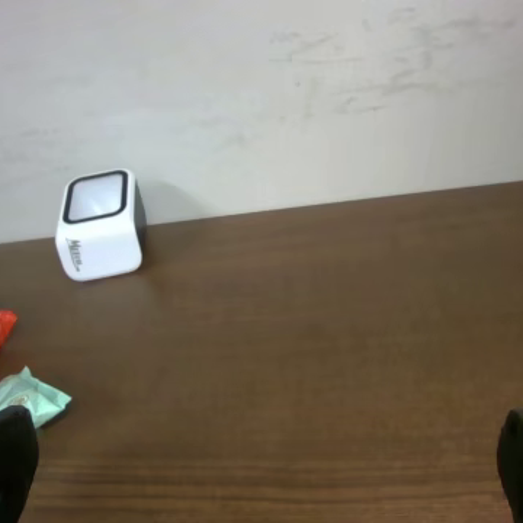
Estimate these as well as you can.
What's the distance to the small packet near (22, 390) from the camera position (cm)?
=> 33
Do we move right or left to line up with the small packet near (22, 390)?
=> left
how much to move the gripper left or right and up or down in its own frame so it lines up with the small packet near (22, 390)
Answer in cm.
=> left by 17, then down by 15
